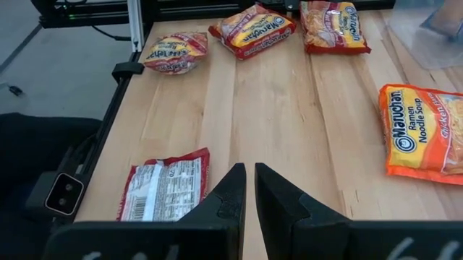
Q1. Fingertips: closer than 600 mm to the orange-and-yellow packet at (x=422, y=111)? Write 1 for yes and 0 for no.
A1. 1

